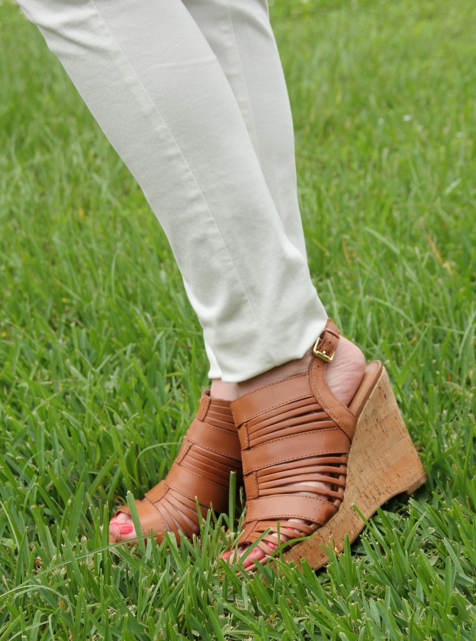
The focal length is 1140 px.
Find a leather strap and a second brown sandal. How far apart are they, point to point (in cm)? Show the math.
Leather strap: at (323, 386), depth: about 100.8 cm
Second brown sandal: at (320, 454), depth: about 99.9 cm
Difference in the image plane: about 5.9 cm
Depth difference = 100.8 - 99.9 = 0.9 cm
Straight-line distance = sqrt(difference in the image plane^2 + depth difference^2) = sqrt(5.9^2 + 0.9^2) = 6.0 cm
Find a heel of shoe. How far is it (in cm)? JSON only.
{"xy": [368, 474], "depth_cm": 102.2}
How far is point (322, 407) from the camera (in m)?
1.00
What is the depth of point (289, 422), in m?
1.00
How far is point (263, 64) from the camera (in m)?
1.03
